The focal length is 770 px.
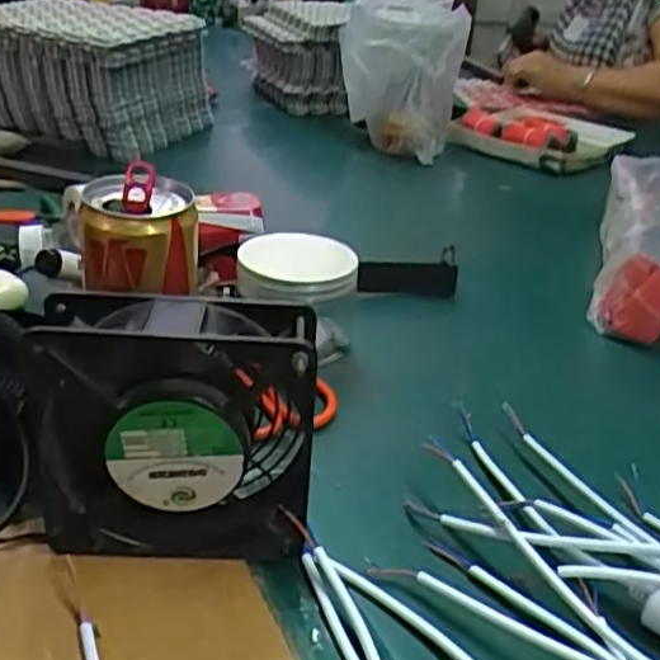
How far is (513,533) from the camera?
1.222ft

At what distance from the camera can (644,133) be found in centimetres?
136.2

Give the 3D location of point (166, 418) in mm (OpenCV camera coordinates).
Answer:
(-69, 38, 330)

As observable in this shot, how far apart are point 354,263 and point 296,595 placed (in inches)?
9.80

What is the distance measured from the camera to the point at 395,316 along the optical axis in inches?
25.48

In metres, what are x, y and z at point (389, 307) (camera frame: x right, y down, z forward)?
(0.049, -0.018, 0.646)

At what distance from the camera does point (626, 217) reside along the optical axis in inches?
26.97

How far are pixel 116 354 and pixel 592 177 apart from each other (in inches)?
32.78

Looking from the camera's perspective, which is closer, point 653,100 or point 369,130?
point 369,130

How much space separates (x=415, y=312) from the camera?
0.65 m

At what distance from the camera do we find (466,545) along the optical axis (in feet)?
1.27

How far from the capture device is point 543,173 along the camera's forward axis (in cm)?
100.2

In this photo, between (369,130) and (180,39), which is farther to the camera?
(369,130)

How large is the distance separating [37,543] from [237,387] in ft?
0.43

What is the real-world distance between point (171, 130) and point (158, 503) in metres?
0.72

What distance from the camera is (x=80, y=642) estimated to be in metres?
0.32

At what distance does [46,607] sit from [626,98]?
1293mm

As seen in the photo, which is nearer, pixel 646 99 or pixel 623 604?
pixel 623 604

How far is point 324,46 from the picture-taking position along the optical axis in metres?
1.13

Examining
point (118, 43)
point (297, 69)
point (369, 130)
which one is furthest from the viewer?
point (297, 69)

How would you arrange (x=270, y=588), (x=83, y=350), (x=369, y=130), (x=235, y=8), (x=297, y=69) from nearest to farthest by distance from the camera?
(x=83, y=350) → (x=270, y=588) → (x=369, y=130) → (x=297, y=69) → (x=235, y=8)

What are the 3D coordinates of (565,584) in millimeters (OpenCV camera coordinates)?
(109, 118, 355)

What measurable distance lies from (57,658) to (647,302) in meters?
0.48
